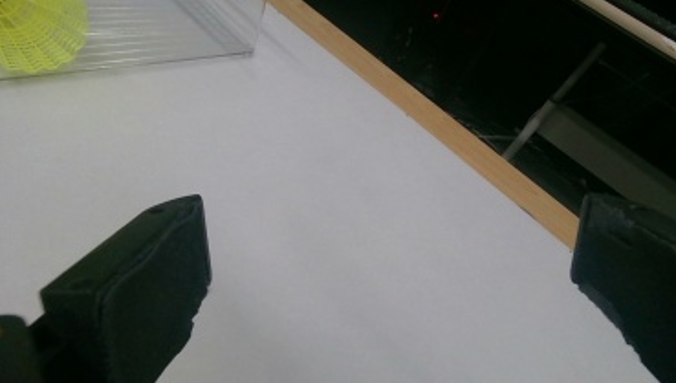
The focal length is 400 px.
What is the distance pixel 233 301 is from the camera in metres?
0.212

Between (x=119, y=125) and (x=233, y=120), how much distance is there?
7.7cm

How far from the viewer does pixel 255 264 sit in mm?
231

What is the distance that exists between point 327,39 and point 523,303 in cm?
37.9

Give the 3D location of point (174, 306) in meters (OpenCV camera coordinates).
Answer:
(-0.030, 0.021, 0.076)

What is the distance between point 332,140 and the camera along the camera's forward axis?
0.334 m

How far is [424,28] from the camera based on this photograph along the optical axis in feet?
6.100

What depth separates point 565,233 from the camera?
389 millimetres

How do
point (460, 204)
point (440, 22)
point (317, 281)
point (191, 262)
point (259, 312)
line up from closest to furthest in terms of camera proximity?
point (191, 262) → point (259, 312) → point (317, 281) → point (460, 204) → point (440, 22)

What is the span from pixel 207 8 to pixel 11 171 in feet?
0.572

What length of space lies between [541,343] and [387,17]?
4.709ft

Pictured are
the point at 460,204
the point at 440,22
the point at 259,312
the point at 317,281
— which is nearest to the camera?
the point at 259,312

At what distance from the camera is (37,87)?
26.3 centimetres

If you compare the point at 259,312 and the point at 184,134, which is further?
the point at 184,134

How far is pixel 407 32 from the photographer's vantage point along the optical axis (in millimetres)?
1747

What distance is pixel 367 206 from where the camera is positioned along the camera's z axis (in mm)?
295

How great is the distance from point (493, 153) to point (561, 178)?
1.373m

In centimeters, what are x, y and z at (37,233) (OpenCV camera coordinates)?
(-14.7, 2.1, 20.1)

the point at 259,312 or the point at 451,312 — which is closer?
the point at 259,312

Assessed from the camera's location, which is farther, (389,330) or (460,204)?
(460,204)

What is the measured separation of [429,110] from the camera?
1.535 ft

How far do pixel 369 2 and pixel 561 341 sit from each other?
56.43 inches

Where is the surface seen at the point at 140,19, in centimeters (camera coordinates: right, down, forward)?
(-13.8, -12.0, 28.0)
